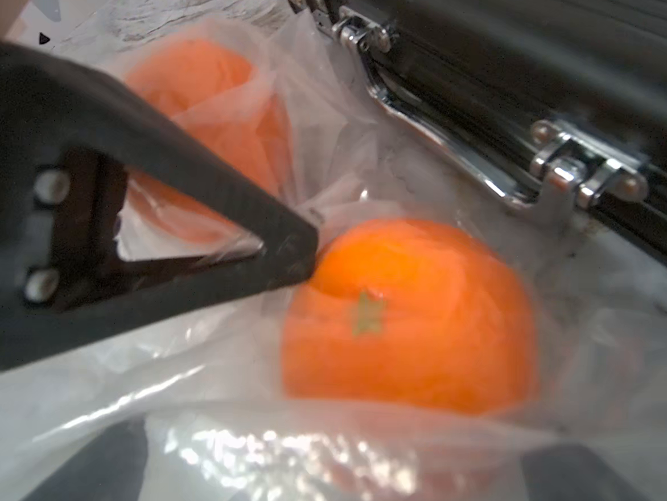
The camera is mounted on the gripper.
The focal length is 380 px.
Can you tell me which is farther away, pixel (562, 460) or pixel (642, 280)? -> pixel (642, 280)
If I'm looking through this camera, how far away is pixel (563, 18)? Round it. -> about 4 inches
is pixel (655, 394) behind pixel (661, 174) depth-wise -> yes
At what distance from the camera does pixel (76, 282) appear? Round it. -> about 3 inches
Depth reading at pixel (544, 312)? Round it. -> about 5 inches
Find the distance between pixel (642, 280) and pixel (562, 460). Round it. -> about 3 inches
